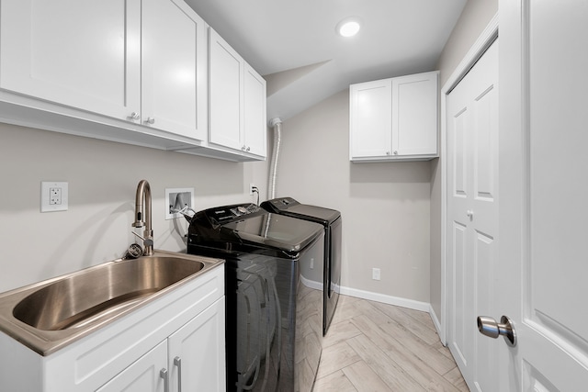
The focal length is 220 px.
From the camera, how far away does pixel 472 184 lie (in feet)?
4.55

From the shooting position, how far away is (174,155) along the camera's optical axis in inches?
61.4

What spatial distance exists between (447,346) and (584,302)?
196 cm

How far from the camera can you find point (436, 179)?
2.09 meters

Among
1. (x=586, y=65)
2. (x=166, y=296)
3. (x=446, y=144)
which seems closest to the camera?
(x=586, y=65)

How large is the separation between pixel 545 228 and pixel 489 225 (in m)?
0.88

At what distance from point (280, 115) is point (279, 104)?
24 cm

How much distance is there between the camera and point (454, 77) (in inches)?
63.7

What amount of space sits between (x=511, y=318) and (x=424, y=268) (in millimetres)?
2088

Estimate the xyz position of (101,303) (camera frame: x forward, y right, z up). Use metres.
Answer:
(1.05, -0.91, -0.51)

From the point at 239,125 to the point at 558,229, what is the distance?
65.2 inches

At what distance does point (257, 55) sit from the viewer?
204 cm

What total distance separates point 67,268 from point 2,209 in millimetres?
335

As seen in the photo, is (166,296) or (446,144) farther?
(446,144)

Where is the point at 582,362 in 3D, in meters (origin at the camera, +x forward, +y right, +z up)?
(0.39, 0.50, -0.29)

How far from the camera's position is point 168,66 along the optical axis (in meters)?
1.11

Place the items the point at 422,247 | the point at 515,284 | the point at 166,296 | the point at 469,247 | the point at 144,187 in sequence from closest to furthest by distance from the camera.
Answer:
the point at 515,284 < the point at 166,296 < the point at 144,187 < the point at 469,247 < the point at 422,247

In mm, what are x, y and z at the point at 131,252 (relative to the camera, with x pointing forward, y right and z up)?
(1206, -874, -307)

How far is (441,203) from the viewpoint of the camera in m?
1.91

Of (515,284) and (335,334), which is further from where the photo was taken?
(335,334)

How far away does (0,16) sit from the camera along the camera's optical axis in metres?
0.61

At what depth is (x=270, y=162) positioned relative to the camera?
2869mm

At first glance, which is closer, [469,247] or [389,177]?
[469,247]
